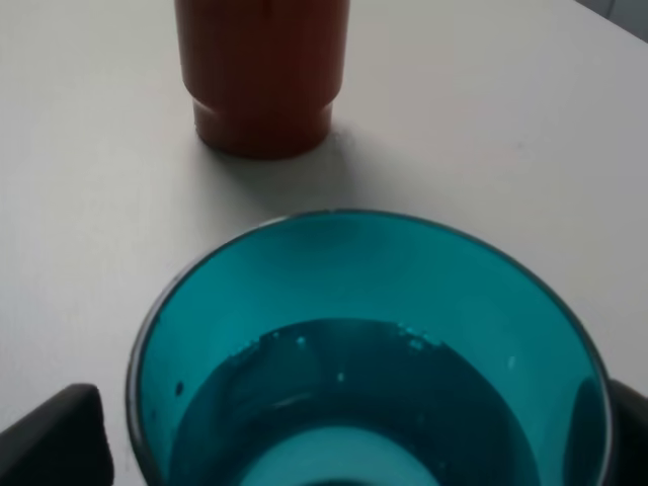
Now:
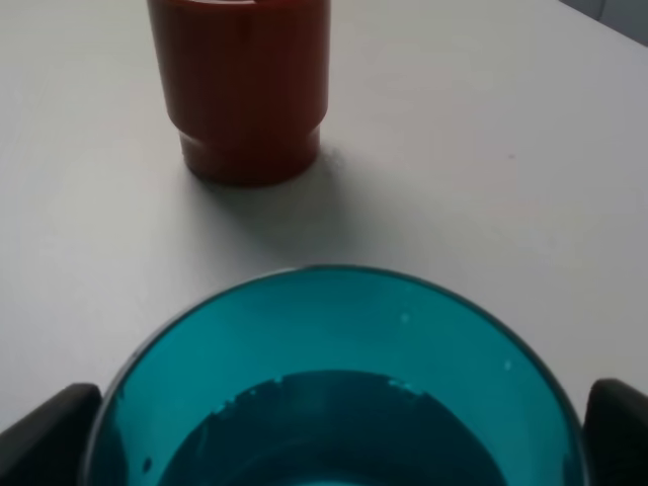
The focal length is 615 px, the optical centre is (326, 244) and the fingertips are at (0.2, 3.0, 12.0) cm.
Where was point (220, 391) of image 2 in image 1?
[242, 329]
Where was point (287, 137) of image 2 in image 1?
[300, 111]
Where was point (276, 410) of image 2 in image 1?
[292, 355]
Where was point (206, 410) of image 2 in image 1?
[232, 346]
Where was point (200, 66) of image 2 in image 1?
[220, 33]
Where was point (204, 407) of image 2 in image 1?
[230, 344]
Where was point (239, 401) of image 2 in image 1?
[263, 341]
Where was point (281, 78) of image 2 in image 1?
[299, 51]
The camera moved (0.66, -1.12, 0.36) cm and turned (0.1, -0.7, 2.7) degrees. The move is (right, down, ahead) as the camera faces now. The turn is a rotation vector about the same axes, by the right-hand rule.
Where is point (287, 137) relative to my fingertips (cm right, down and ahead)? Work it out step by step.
Same point in image 1: (300, 111)
Lens distortion: small
Corrected for the turn = (300, 111) rotated by (-0.1, 0.7, -2.7) degrees = (301, 113)
Shift in y = 113 − 137 = -24 px
Pixels from centre = 113 − 244 = -131 px
Depth = (focal length × move down − pixels from centre × move ahead) ÷ shift = (615 × (-1.12) − (-131) × 0.36) ÷ (-24) = (-688.8 − (-47.16)) ÷ (-24) = -641.64 ÷ (-24) = 26.7 cm
Right of the camera = (x − centre x) × depth ÷ focal length = (287 − 326) × 26.7 ÷ 615 = -1.7 cm
Down from the camera = (y − centre y) × depth ÷ focal length = (137 − 244) × 26.7 ÷ 615 = -4.6 cm
Offset = (right, down, depth) − fingertips = (-1.7, -4.6, 26.7) − (0.2, 3.0, 12.0) = (-1.9, -7.6, 14.7) cm
Between the fingers? no
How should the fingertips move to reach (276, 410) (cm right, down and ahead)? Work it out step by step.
Same point in image 1: (292, 355)
Lens distortion: small
Corrected for the turn = (292, 355) rotated by (-0.1, 0.7, -2.7) degrees = (305, 357)
Shift in y = 357 − 410 = -53 px
Pixels from centre = 357 − 244 = 113 px
Depth = (focal length × move down − pixels from centre × move ahead) ÷ shift = (615 × (-1.12) − 113 × 0.36) ÷ (-53) = (-688.8 − 40.68) ÷ (-53) = -729.48 ÷ (-53) = 13.8 cm
Right of the camera = (x − centre x) × depth ÷ focal length = (276 − 326) × 13.8 ÷ 615 = -1.1 cm
Down from the camera = (y − centre y) × depth ÷ focal length = (410 − 244) × 13.8 ÷ 615 = 3.7 cm
Offset = (right, down, depth) − fingertips = (-1.1, 3.7, 13.8) − (0.2, 3.0, 12.0) = (-1.3, 0.7, 1.8) cm
Between the fingers? maybe
